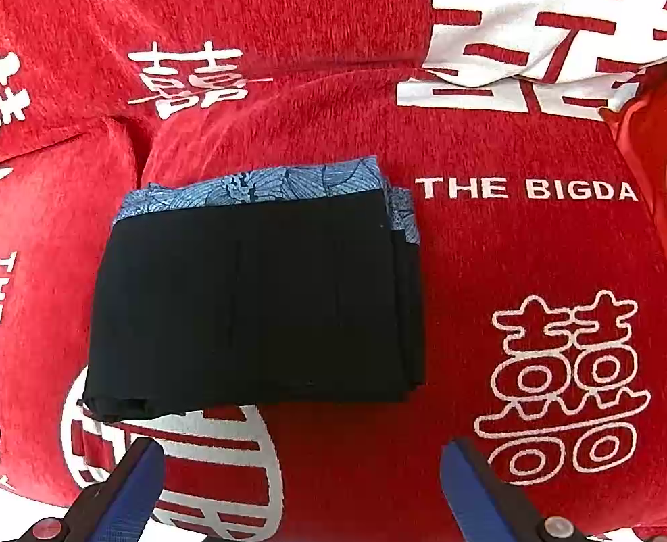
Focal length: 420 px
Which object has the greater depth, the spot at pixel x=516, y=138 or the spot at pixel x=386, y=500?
the spot at pixel x=516, y=138
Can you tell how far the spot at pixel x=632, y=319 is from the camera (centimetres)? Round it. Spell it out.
thirty-four centimetres
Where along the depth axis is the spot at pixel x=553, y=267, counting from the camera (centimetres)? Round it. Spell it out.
thirty-seven centimetres
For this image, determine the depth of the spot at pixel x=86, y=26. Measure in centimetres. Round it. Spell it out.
forty centimetres
